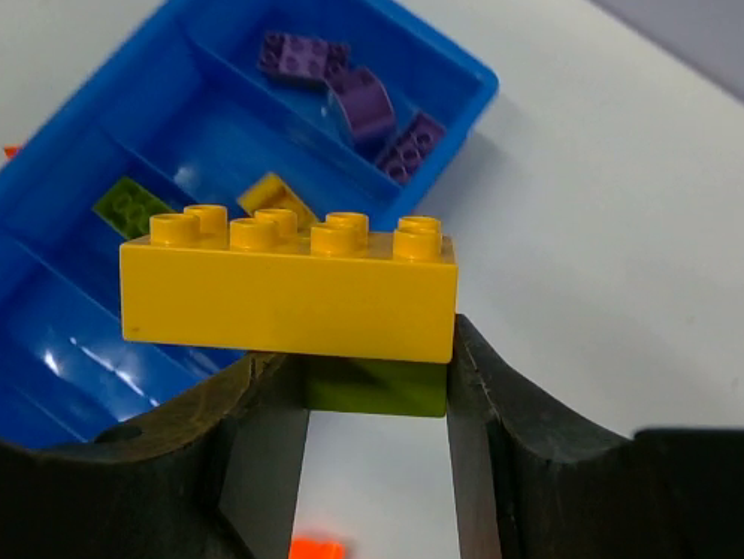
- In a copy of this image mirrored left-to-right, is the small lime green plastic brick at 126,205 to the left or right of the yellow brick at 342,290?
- Right
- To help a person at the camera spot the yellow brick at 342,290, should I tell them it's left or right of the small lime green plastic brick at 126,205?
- Right
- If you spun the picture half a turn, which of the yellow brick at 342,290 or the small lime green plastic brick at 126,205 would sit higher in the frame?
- The yellow brick
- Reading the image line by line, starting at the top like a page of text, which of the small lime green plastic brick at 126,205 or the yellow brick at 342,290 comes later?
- The yellow brick
